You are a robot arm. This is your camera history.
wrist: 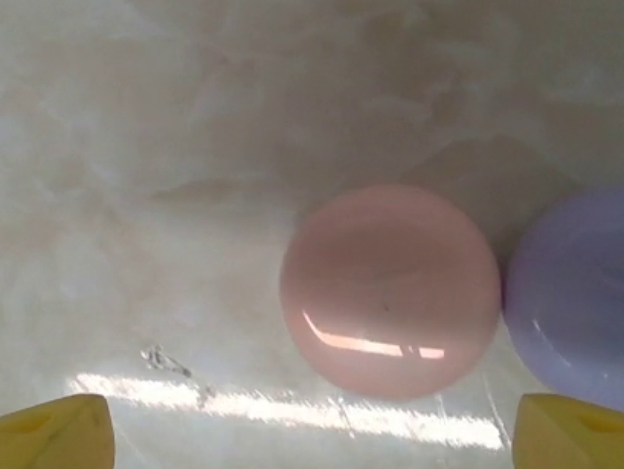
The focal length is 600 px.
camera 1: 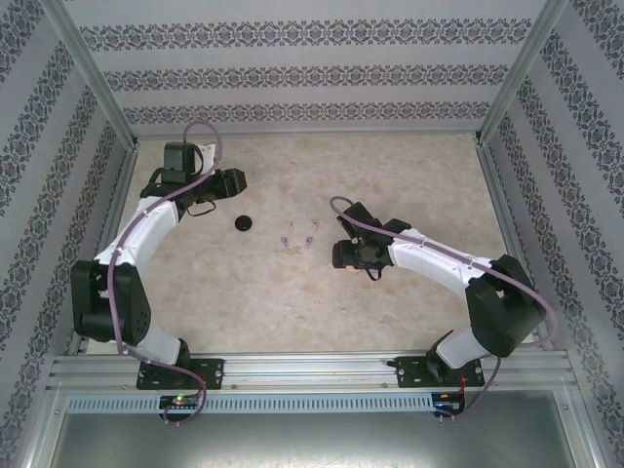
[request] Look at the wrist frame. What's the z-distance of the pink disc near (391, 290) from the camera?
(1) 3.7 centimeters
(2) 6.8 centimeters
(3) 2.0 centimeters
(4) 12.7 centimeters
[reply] 4
